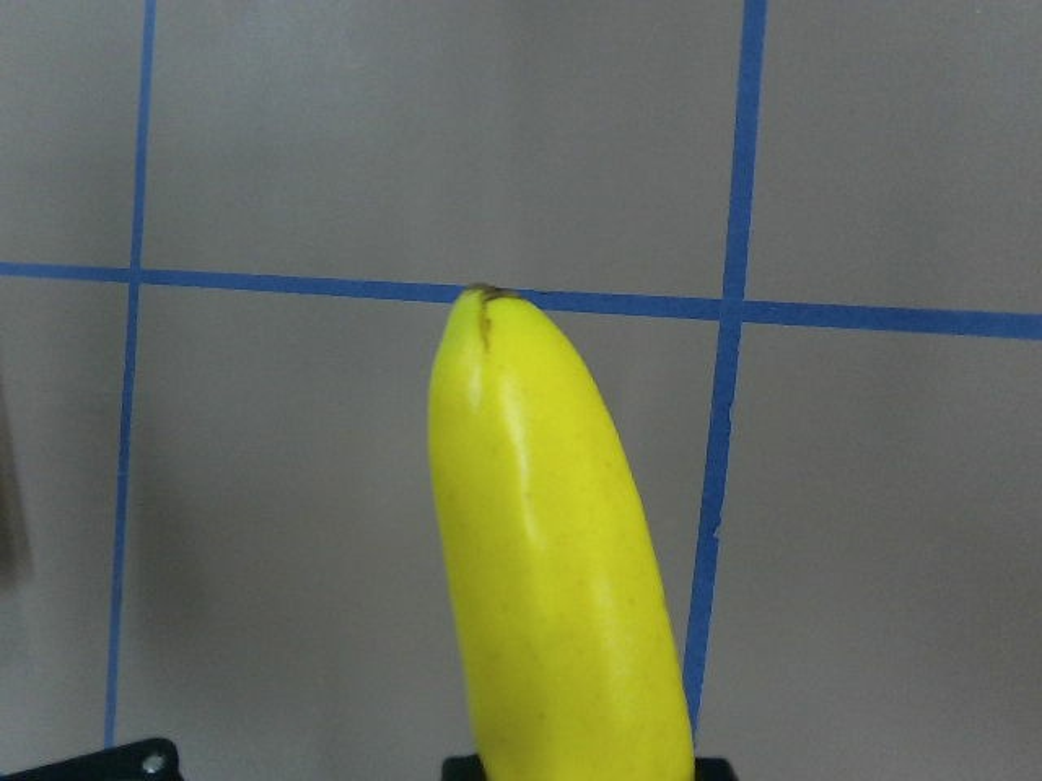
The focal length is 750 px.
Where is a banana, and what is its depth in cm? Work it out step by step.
Pixel: (556, 584)
Edge pixels: (443, 555), (646, 523)
Size in pixels = √((646 − 443)² + (555 − 523)²) = 206 px
Physical size ≈ 4.1 cm
Distance from the camera = focal length × physical size ÷ size in pixels = 750 × 4.1 ÷ 206 = 14.9 cm
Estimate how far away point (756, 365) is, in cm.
34.3
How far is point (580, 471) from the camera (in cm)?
14.5
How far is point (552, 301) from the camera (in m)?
0.39
